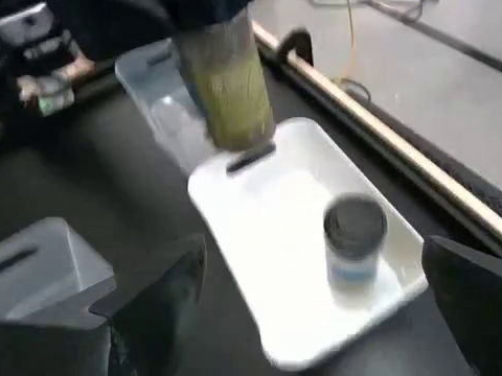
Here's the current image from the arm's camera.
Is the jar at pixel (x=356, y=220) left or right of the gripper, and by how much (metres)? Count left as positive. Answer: -0.039
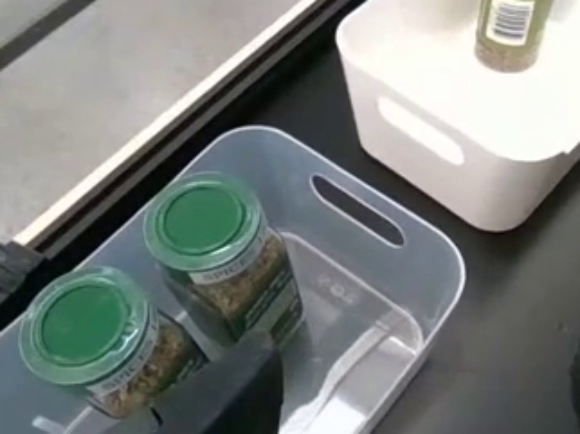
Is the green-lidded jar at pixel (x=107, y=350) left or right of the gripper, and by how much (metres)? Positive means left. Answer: 0.101
